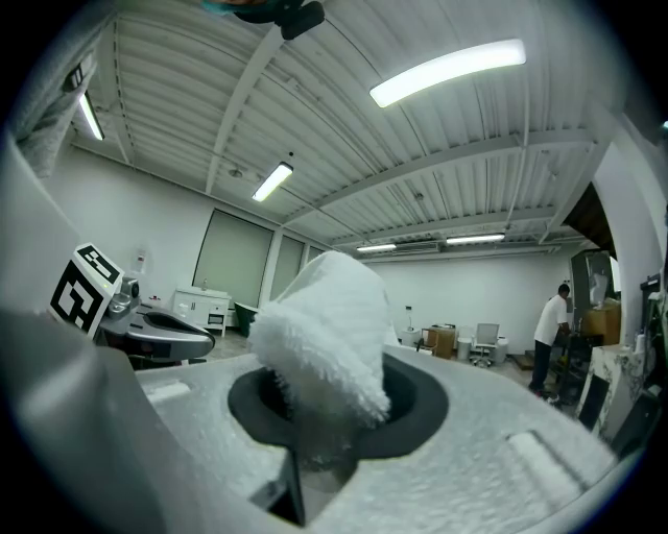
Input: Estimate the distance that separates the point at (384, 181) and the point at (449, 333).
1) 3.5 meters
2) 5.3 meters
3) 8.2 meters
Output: 1)
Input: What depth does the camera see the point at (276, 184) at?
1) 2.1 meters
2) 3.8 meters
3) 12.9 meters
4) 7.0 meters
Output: 1)
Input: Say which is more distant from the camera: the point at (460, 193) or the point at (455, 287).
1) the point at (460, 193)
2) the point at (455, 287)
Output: 2)
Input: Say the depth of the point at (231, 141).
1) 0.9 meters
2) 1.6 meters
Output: 2)
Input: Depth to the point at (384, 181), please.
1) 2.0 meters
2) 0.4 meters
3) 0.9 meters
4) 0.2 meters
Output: 1)
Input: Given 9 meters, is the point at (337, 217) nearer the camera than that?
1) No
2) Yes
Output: 2)
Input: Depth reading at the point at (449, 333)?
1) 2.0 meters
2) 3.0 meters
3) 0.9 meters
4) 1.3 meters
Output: 2)
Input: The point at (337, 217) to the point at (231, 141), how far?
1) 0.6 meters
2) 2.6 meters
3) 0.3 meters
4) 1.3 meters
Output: 2)
